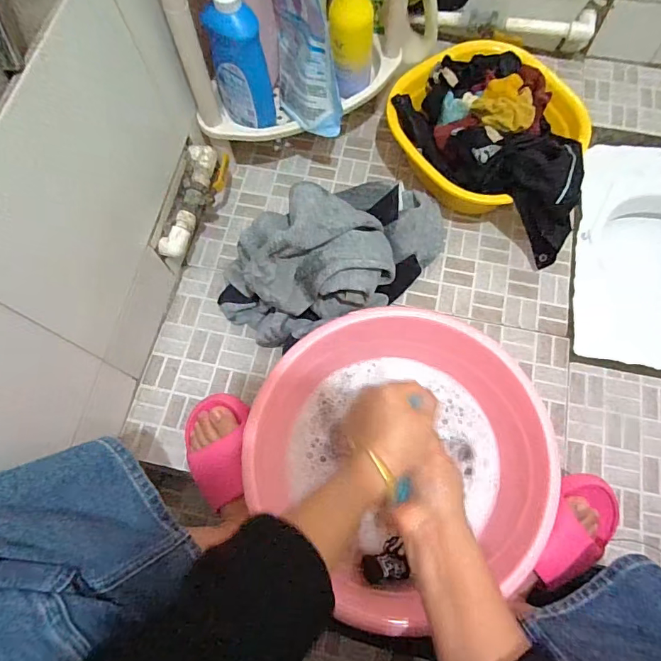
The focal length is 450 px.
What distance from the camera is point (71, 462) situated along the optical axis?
0.414m

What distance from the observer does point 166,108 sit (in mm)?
590

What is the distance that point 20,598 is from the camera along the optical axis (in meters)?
0.280

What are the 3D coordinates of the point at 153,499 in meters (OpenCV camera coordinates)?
(-0.178, 0.171, 0.449)

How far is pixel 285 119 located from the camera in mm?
688

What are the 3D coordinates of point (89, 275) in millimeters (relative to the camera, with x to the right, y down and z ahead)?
(-273, -61, 518)

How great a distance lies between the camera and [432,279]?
689 mm

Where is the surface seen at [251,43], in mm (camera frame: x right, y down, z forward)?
(-95, -346, 558)

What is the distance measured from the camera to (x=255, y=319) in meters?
0.652

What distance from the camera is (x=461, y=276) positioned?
2.261 feet

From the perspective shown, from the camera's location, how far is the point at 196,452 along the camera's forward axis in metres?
0.559

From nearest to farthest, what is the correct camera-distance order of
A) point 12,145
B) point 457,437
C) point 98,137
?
point 12,145
point 98,137
point 457,437

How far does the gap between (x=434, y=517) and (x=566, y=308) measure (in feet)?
1.436

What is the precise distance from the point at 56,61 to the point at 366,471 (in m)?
0.451

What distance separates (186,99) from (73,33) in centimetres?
21.2

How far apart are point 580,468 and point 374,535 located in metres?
0.294

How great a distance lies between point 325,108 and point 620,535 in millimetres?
684

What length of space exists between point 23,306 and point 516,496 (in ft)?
1.838

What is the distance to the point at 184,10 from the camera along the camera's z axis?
505mm

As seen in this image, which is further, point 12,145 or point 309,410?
point 309,410

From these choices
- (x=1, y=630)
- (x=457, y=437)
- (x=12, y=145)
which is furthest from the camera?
(x=457, y=437)

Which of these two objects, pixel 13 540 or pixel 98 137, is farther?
pixel 98 137
